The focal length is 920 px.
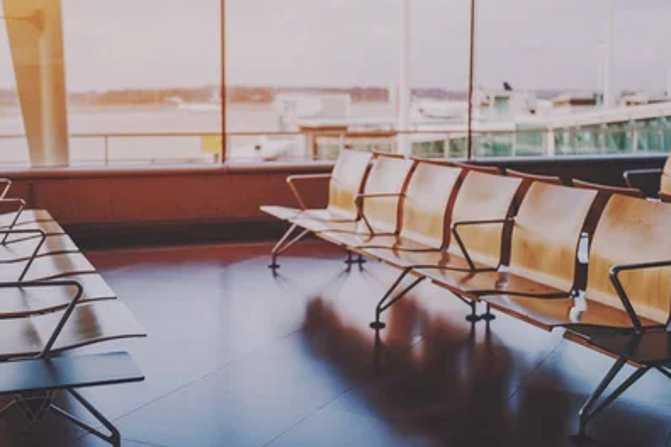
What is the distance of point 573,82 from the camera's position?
35.2 ft

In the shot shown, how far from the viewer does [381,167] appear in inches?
247

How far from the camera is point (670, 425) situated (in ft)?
11.9

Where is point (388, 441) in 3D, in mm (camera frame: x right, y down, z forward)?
(194, 803, 3424)

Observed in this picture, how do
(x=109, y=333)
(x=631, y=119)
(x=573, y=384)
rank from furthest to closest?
(x=631, y=119) > (x=573, y=384) > (x=109, y=333)

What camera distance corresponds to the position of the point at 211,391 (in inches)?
156

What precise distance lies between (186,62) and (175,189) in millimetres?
1400

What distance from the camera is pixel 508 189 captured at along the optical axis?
4793 mm

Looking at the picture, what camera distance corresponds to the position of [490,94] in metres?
9.44

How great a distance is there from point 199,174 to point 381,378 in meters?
4.33

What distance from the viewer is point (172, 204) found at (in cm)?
806

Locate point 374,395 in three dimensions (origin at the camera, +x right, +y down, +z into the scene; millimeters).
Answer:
(166, 731, 3944)

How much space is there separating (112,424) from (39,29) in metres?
5.35

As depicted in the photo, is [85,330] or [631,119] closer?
[85,330]

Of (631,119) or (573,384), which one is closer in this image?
(573,384)

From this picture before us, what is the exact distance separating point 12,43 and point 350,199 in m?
3.39

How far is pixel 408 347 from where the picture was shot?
4689 mm

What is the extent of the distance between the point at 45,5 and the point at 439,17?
401 cm

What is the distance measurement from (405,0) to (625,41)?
8.46 ft

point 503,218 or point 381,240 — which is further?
point 381,240

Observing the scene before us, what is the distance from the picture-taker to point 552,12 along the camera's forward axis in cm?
1032

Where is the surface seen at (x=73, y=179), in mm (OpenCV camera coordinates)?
(-2212, -373, 7713)

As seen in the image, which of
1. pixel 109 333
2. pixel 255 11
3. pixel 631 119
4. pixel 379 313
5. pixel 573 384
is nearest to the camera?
pixel 109 333
